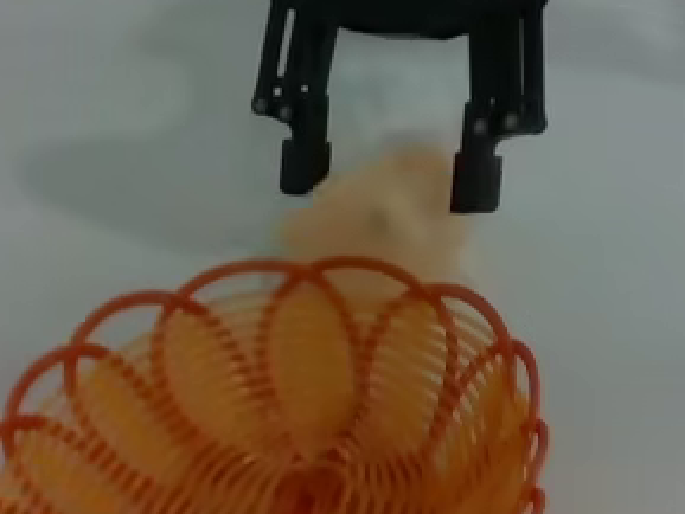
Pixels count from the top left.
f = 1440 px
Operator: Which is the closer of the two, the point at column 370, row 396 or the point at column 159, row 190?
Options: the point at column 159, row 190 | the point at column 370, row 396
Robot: the point at column 370, row 396
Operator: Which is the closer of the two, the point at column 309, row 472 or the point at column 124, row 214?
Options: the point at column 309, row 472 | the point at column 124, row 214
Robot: the point at column 309, row 472
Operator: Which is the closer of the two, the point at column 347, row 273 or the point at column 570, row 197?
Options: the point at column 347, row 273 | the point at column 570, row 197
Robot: the point at column 347, row 273
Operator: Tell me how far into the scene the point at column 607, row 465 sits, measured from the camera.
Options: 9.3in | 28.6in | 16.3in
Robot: 16.3in
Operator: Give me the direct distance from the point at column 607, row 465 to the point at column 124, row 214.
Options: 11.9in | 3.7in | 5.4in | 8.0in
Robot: 8.0in
